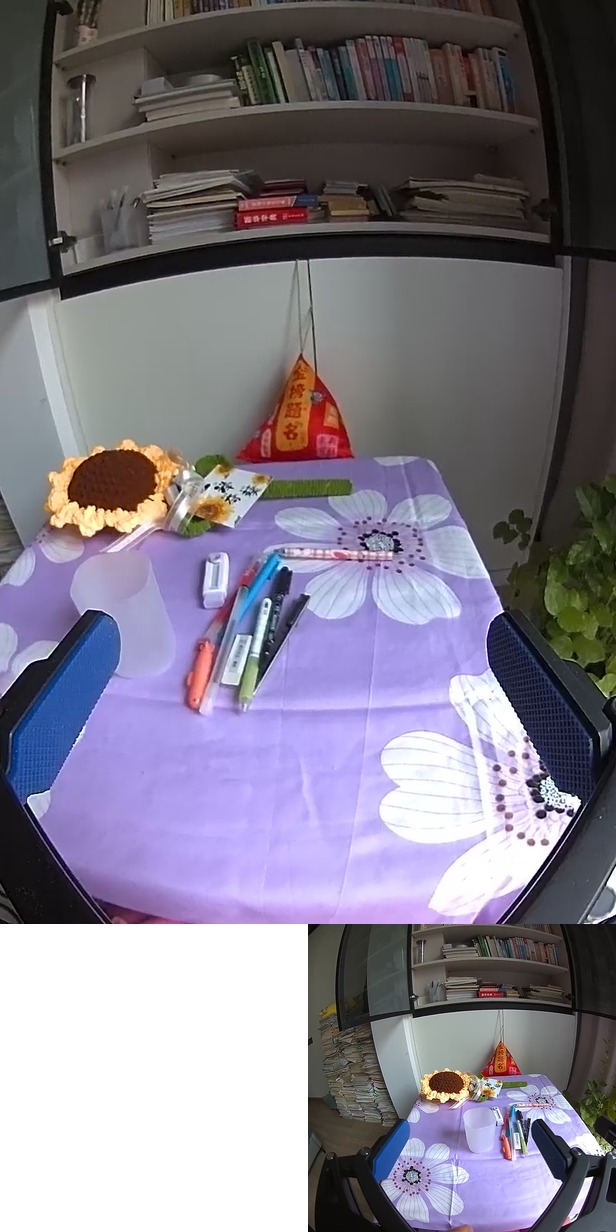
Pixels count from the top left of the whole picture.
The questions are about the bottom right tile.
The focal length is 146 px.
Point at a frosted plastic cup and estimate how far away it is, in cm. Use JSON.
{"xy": [479, 1129], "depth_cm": 28.8}
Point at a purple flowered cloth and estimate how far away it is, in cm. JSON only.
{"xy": [495, 1180], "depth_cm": 25.8}
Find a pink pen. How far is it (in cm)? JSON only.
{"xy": [531, 1105], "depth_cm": 47.0}
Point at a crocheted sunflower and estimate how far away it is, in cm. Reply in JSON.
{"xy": [445, 1087], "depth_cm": 51.4}
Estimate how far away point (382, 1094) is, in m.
0.987
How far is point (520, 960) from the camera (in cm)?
61.9
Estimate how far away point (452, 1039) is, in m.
0.802
